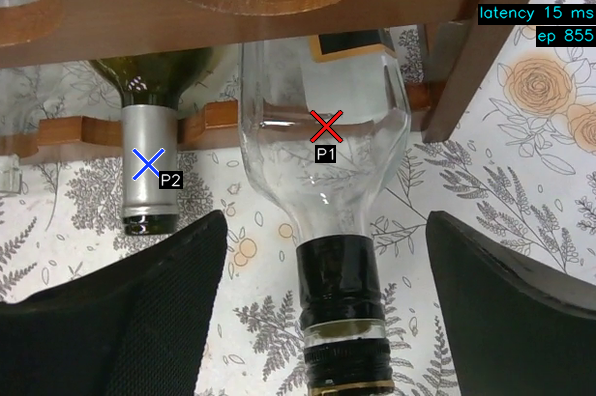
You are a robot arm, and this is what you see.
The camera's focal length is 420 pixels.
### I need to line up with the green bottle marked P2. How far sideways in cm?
9.4 centimeters left

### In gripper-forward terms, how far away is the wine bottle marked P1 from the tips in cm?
3.2 centimeters

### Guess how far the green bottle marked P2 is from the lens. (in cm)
21.8 centimeters

